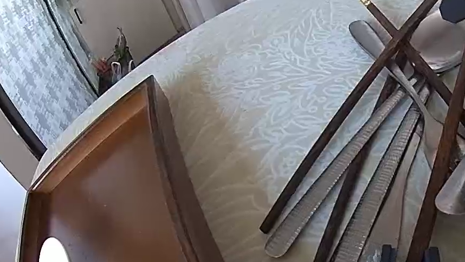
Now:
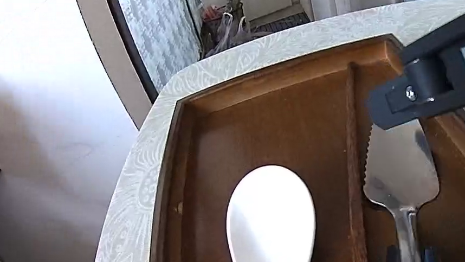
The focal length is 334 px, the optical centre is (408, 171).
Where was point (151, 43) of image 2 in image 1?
[46, 119]
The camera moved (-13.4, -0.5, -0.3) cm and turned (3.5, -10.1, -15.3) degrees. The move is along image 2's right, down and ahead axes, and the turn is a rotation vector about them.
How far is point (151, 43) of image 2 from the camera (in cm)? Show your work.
Match in image 1: (46, 119)
Lens distortion: too large to triangulate
Depth by eye ≈ 70.0 cm
